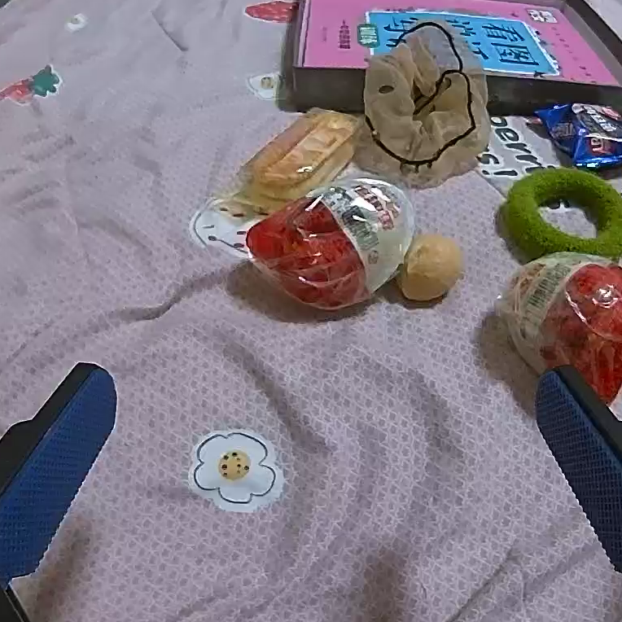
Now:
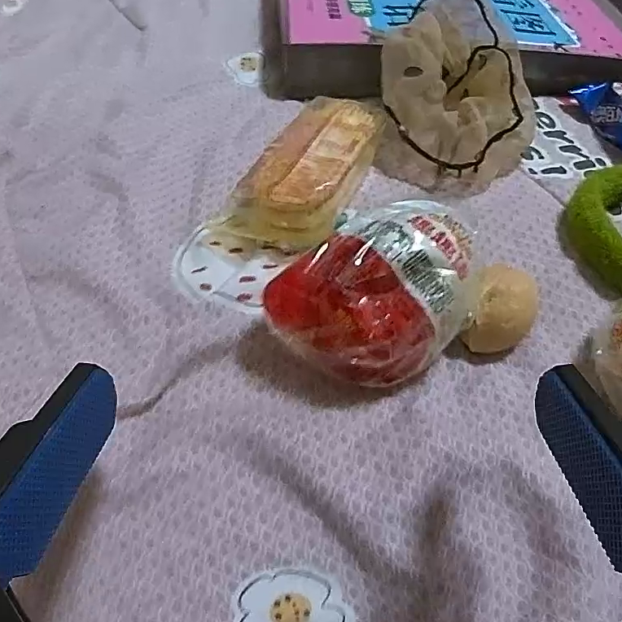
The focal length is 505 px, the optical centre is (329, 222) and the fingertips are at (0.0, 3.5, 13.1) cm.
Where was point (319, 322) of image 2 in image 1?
[281, 253]
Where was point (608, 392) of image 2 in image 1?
[509, 330]
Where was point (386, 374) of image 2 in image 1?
[328, 297]
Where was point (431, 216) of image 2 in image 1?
[370, 186]
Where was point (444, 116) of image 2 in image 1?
[411, 125]
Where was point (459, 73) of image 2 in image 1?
[430, 93]
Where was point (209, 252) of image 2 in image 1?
[218, 215]
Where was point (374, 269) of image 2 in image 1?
[321, 216]
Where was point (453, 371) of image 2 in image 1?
[390, 311]
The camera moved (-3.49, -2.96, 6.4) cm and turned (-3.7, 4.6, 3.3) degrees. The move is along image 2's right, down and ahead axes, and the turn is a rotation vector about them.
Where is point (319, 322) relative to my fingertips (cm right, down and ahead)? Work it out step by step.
Match in image 1: (281, 253)
Lens distortion: small
With the camera's turn undone = (281, 253) rotated by (3.7, -4.6, -3.3) degrees = (241, 224)
Disparity in y = 224 − 322 = -98 px
Pixels from centre = 224 − 222 = 2 px
Depth = (focal length × move down − pixels from centre × move ahead) / disparity = (505 × (-2.96) − 2 × 6.4) / (-98) = (-1494.8 − 12.8) / (-98) = -1507.6 / (-98) = 15.4 cm
Right of the camera = (x − centre x) × depth / focal length = (319 − 329) × 15.4 / 505 = -0.3 cm
Down from the camera = (y − centre y) × depth / focal length = (322 − 222) × 15.4 / 505 = 3.0 cm
From the fingertips = (right, down, depth) − fingertips = (-0.3, 3.0, 15.4) − (0.0, 3.5, 13.1) = (-0.3, -0.5, 2.3) cm
Between the fingers? no
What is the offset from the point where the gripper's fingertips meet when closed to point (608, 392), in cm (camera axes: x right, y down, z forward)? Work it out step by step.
Match in image 1: (509, 330)
Lens distortion: too large to triangulate
Depth ≈ 14.4 cm
Right of the camera ≈ 9.4 cm
Down from the camera ≈ 5.7 cm
From the fingertips = (right, down, depth) − fingertips = (9.4, 5.7, 14.4) − (0.0, 3.5, 13.1) = (9.4, 2.2, 1.3) cm
Between the fingers? no
